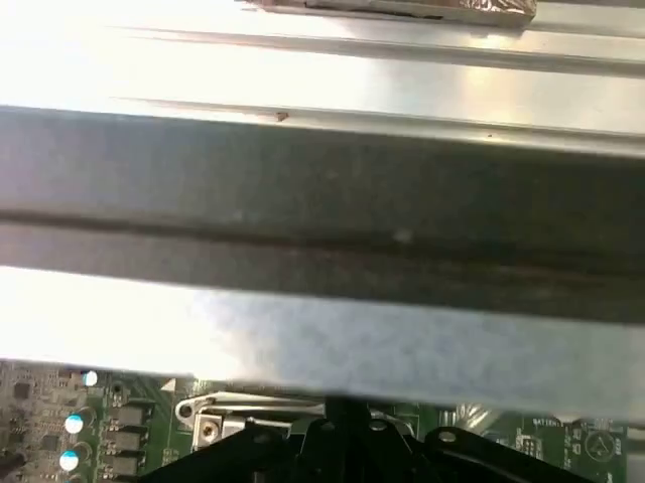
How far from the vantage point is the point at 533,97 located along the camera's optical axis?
0.210 meters

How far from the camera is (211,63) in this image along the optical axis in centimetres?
21.5

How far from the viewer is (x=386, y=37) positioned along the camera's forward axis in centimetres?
21.4

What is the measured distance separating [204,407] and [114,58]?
189 millimetres

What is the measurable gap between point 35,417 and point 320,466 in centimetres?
15.5

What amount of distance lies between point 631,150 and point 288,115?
0.597 ft

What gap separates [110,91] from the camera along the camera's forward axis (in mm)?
216

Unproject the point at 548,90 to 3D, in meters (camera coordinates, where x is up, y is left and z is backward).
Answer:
(0.084, -0.121, -0.210)

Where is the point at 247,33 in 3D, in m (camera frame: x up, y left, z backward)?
(0.116, 0.040, -0.215)

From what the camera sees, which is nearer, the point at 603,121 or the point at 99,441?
the point at 99,441

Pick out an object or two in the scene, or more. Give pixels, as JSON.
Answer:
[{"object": "case wall", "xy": [323, 222]}]

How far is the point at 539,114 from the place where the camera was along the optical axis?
8.24 inches

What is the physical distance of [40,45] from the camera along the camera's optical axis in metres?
0.218

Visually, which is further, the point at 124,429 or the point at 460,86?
the point at 460,86

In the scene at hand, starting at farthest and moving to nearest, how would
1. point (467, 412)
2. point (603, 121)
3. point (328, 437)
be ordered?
point (603, 121) → point (467, 412) → point (328, 437)

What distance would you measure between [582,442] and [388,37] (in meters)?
0.217

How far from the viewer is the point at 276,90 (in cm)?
21.4

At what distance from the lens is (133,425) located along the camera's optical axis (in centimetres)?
17.2
